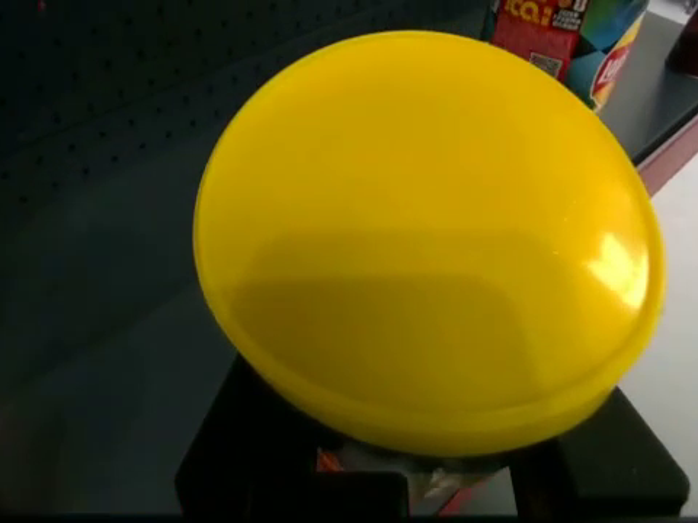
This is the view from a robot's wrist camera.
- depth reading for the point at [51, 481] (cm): 24.9
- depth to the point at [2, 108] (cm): 33.6
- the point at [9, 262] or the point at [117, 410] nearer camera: point at [117, 410]
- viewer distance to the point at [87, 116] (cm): 37.6
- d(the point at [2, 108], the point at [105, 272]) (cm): 13.3
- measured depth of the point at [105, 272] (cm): 34.2
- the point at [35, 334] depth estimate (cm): 30.8
